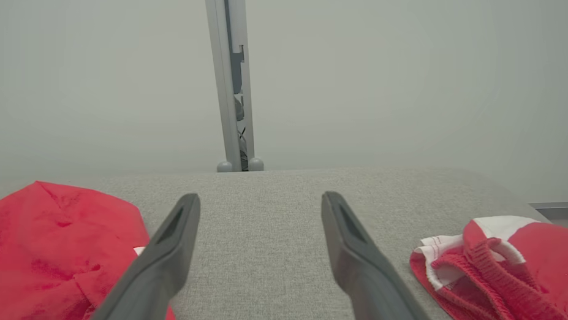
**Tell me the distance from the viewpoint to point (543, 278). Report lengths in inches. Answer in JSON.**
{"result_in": 8.8}

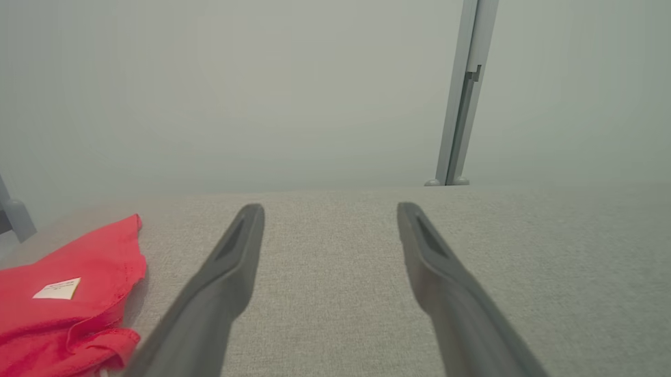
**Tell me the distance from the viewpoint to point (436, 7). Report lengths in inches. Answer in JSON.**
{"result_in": 25.1}

